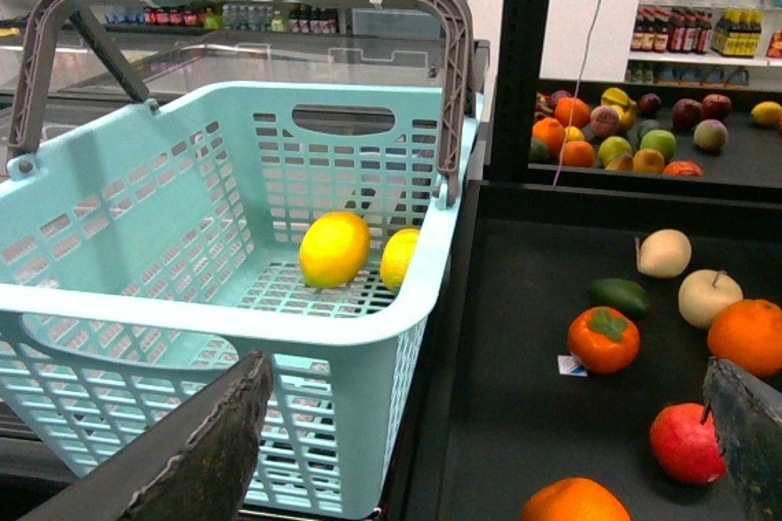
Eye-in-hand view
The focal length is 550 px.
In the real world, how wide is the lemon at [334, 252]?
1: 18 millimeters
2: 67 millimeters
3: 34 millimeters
2
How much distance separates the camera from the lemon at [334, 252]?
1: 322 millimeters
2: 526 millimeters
2
